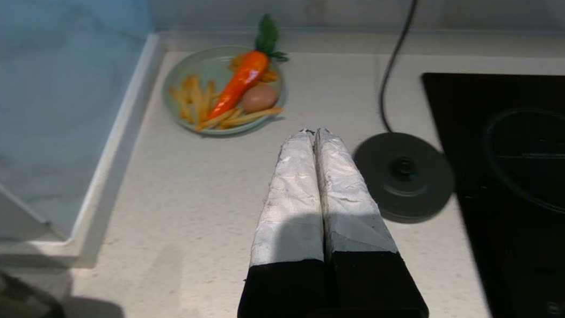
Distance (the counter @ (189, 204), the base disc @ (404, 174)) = 288 millimetres.
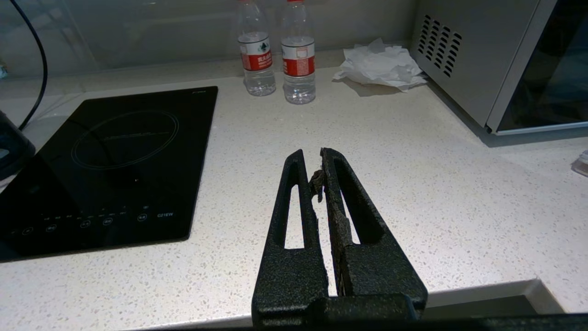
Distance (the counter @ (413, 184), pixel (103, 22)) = 712 millimetres.
